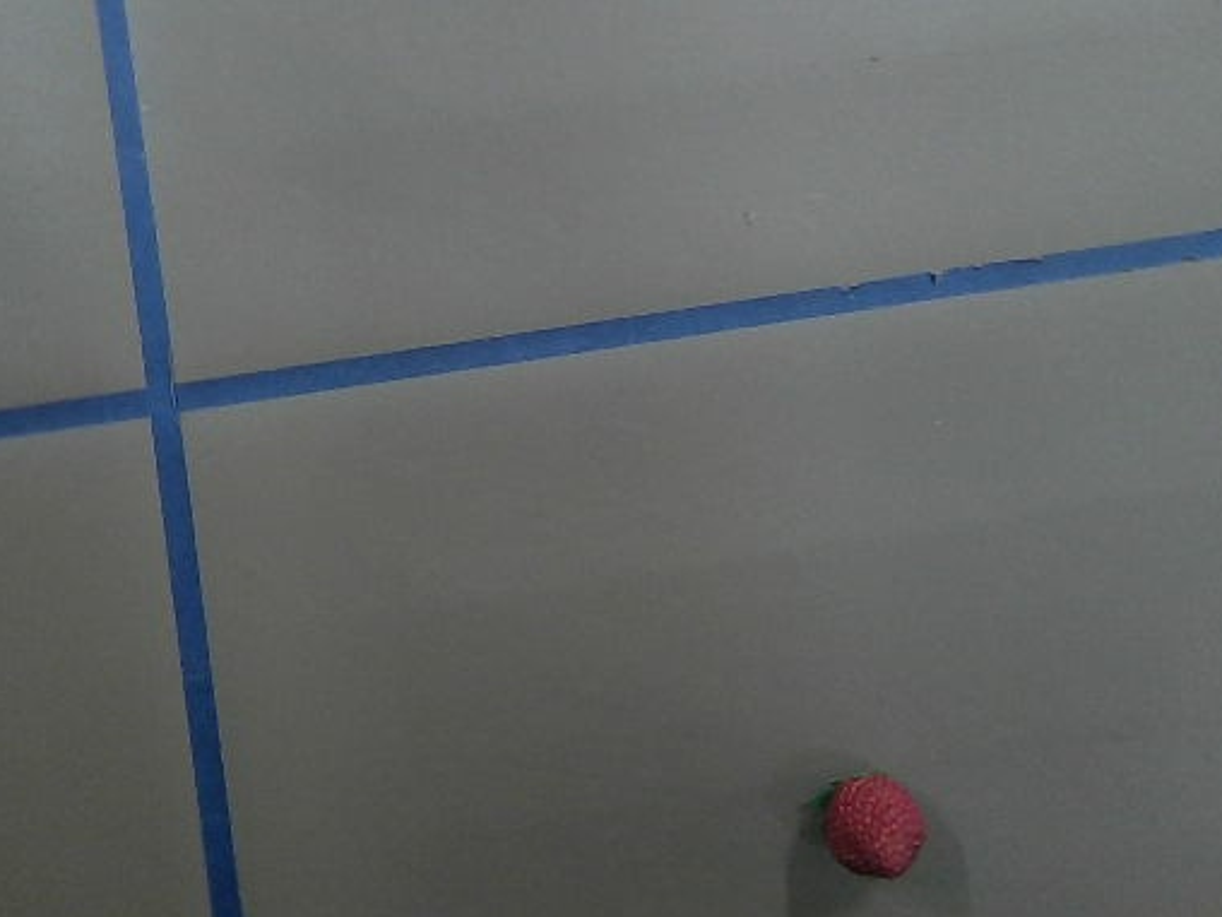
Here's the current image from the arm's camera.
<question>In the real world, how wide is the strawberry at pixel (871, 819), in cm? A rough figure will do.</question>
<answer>3 centimetres</answer>
